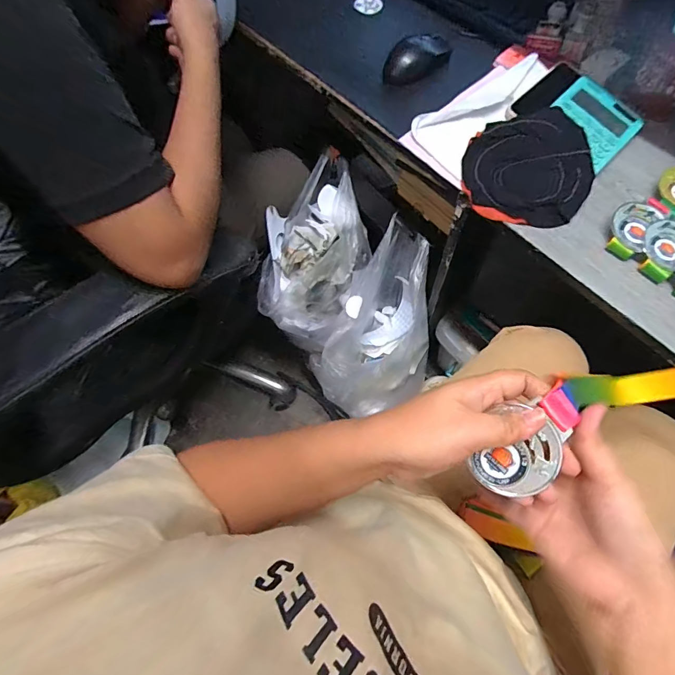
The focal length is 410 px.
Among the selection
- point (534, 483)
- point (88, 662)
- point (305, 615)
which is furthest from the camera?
point (534, 483)

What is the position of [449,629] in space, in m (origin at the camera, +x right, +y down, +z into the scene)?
(0.078, 0.196, 0.279)

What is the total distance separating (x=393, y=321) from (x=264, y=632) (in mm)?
657

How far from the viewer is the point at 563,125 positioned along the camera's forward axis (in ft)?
1.535

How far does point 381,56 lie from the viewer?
0.593m

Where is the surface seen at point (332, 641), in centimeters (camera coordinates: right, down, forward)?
(0.0, 15.9, 22.4)

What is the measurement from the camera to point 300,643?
21.6 cm

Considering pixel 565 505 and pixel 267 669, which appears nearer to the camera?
pixel 267 669

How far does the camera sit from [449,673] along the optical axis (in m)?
0.247

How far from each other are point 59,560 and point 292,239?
1.977 ft

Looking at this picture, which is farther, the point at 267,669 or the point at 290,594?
the point at 290,594

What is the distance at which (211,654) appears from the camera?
0.198 meters

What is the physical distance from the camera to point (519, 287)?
72.1 centimetres

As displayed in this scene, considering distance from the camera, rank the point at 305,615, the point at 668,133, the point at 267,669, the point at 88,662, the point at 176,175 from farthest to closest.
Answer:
1. the point at 668,133
2. the point at 176,175
3. the point at 305,615
4. the point at 267,669
5. the point at 88,662

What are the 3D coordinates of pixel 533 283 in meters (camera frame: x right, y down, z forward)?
(0.364, -0.102, 0.710)

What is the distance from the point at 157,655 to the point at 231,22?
0.735m

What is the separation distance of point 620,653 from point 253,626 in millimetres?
222

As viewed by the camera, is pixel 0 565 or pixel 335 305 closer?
pixel 0 565

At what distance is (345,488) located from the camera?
0.307 meters

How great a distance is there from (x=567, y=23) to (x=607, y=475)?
25.29 inches

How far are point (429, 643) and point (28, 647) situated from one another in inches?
8.20

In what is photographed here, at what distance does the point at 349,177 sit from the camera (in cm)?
70.1

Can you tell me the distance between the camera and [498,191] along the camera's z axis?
1.532 feet
